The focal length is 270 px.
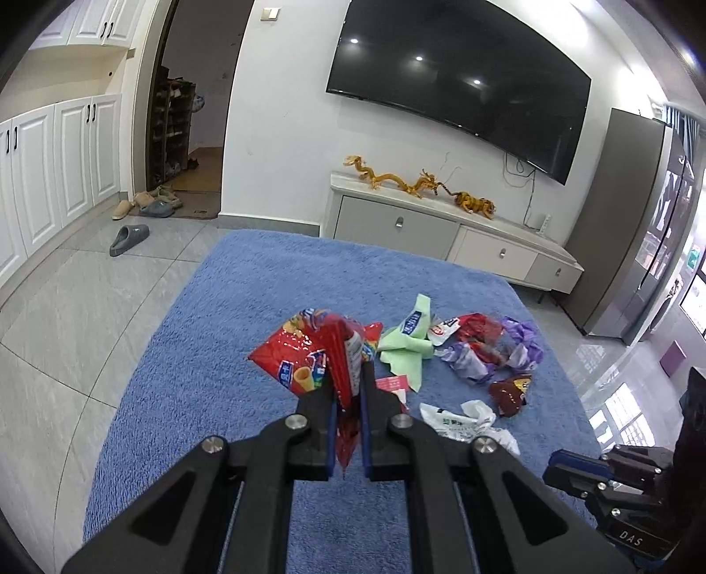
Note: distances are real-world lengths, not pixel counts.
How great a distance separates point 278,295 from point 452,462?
0.307 metres

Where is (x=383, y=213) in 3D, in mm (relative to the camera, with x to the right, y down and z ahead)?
(150, -366, 1136)

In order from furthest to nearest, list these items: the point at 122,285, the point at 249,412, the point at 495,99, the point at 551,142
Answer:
the point at 551,142, the point at 495,99, the point at 122,285, the point at 249,412

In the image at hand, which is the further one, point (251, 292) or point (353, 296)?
point (353, 296)

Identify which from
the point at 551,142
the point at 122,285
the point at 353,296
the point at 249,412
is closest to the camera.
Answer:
the point at 249,412

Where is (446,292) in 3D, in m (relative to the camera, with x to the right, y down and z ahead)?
(0.162, -0.009, 0.433)

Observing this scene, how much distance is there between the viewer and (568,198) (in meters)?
1.381

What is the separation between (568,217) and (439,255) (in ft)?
4.179

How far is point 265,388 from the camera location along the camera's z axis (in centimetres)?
23.4

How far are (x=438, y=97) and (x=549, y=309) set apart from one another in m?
1.552

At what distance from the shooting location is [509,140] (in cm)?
111.5

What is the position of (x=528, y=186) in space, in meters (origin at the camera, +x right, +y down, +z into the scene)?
(1.144, -0.714, 1.344)

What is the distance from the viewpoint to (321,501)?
0.162m

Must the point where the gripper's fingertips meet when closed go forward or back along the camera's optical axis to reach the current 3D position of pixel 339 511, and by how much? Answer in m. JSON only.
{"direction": "forward", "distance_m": 0.027}

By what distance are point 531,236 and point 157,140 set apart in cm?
305.3

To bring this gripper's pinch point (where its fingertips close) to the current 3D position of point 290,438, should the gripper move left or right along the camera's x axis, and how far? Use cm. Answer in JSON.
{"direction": "left", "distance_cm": 1.7}

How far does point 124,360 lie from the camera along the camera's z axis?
64.8 centimetres

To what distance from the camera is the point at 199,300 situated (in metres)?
0.301

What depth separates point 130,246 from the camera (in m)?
1.078

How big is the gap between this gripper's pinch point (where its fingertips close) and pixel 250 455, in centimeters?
7.1

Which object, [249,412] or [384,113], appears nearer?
[249,412]

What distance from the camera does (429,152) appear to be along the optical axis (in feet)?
4.050

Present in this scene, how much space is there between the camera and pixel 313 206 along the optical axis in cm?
139.1

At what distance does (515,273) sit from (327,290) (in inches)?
57.62

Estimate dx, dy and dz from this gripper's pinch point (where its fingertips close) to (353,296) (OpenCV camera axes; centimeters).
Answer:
(0.6, -3.6, 24.1)

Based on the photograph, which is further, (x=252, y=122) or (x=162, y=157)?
(x=162, y=157)

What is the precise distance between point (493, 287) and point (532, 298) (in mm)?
1502
